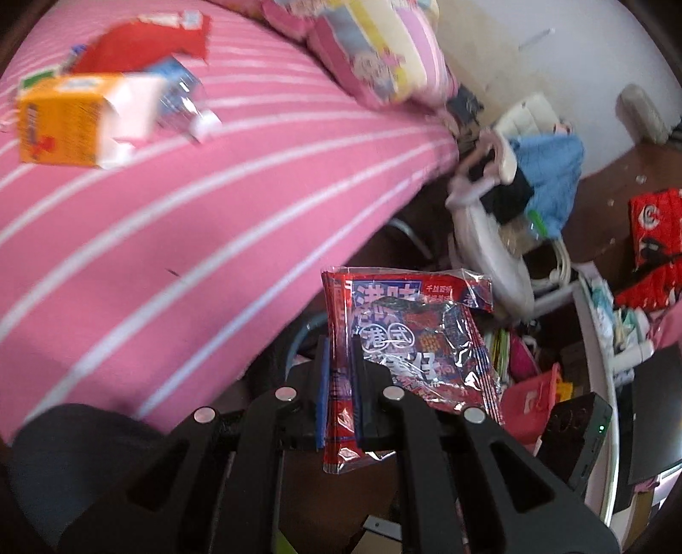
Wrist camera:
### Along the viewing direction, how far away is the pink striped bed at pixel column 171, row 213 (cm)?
Around 18.5 centimetres.

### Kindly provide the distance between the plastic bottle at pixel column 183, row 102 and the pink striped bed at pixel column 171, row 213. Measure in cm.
Around 12.5 centimetres.

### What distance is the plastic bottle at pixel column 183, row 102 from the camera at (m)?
Around 0.188 metres.

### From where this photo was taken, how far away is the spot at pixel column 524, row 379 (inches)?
Around 29.9 inches.

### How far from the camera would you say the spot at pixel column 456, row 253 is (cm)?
Around 78.1 centimetres.

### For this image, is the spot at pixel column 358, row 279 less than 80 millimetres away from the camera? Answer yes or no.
No.

